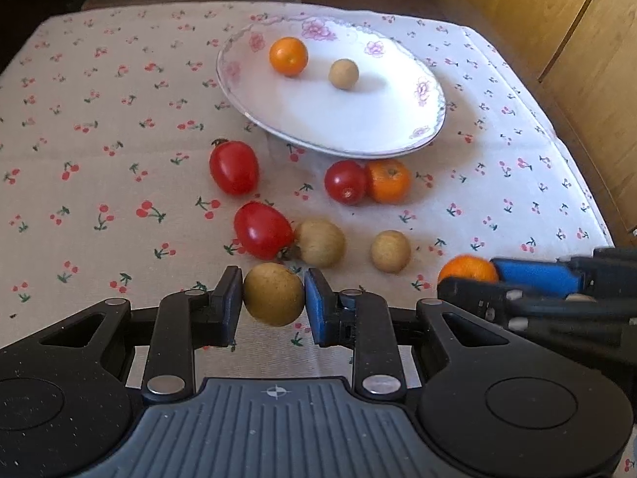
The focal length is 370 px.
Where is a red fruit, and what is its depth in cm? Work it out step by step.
Location: (232, 160)
Edges: (230, 141), (237, 194)
Apparent span = √((237 − 230)² + (194 − 141)²) = 53 px
Physical span ≈ 3.3 cm
Distance = focal length × physical span / apparent span = 370 × 3.3 / 53 = 23.0 cm
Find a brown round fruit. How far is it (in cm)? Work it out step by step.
Location: (272, 293)
Edges: (273, 263), (273, 326)
Apparent span = 326 − 263 = 63 px
Physical span ≈ 2.5 cm
Distance = focal length × physical span / apparent span = 370 × 2.5 / 63 = 14.7 cm
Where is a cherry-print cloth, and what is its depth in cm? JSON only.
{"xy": [77, 191], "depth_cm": 21.4}
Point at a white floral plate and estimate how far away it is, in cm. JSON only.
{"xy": [392, 114], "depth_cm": 29.0}
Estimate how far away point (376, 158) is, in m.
0.219
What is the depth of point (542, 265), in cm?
14.5
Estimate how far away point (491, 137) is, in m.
0.300
